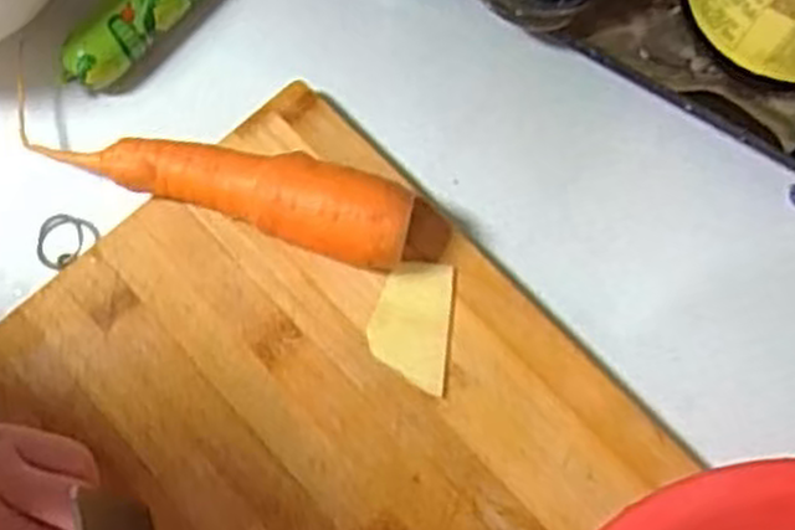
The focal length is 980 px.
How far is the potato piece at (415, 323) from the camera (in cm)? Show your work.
Edge pixels: (444, 264), (431, 396)
Real span ~ 6.0 cm
Span in pixels = sqrt((444 - 431)**2 + (396 - 264)**2) = 133 px
Depth = focal length * real span / span in pixels = 980 * 6.0 / 133 = 44.2 cm
